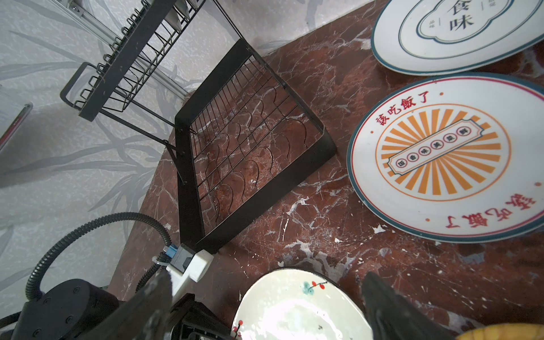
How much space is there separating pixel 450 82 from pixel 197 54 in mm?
664

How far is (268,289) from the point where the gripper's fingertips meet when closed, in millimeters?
187

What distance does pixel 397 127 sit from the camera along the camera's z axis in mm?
250

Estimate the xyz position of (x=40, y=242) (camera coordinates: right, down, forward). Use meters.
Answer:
(-0.637, 0.190, 0.541)

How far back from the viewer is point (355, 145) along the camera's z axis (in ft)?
0.866

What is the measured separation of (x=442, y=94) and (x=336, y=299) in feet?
0.840

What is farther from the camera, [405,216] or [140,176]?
[140,176]

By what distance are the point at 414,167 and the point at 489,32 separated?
6.92 inches

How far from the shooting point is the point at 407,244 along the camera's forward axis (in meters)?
0.207

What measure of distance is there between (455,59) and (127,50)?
42.4cm

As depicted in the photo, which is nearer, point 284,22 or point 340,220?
point 340,220

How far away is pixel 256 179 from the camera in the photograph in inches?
14.74

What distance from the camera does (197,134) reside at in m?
0.591

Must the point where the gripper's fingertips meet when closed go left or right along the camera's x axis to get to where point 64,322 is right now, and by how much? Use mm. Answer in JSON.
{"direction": "left", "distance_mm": 205}

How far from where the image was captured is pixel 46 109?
1.793 ft

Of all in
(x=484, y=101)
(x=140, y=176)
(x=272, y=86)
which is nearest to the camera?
(x=484, y=101)

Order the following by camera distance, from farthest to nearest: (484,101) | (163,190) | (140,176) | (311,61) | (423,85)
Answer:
(140,176) → (163,190) → (311,61) → (423,85) → (484,101)

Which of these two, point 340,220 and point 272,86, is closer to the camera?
point 340,220

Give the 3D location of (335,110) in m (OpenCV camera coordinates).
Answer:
(0.118, -0.095, 0.324)

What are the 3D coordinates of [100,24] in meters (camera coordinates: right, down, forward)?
(-0.528, -0.435, 0.609)

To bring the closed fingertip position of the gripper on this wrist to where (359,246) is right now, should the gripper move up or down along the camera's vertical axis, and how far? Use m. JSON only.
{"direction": "down", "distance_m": 0.035}

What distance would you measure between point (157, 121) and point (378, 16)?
0.774 m

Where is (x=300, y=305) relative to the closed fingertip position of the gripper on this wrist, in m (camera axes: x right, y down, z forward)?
(0.043, 0.104, 0.141)

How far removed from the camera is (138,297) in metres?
0.075

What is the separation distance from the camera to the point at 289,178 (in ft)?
0.872

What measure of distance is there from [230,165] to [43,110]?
580 millimetres

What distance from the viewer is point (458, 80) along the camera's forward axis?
21.9cm
